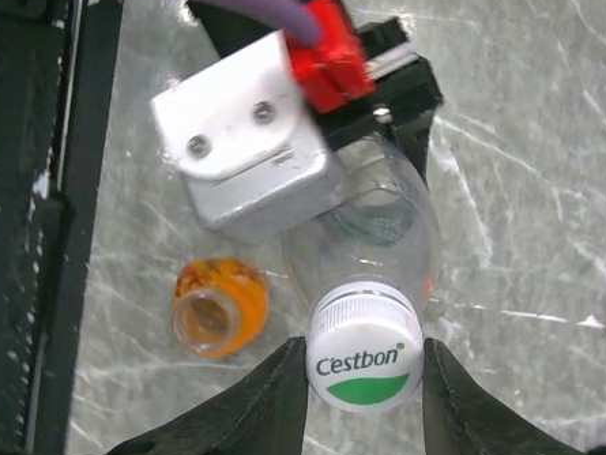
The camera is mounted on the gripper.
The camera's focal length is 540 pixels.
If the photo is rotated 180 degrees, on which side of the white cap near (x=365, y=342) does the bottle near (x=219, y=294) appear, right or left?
right
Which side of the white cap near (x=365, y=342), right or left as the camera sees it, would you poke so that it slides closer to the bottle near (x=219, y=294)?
right
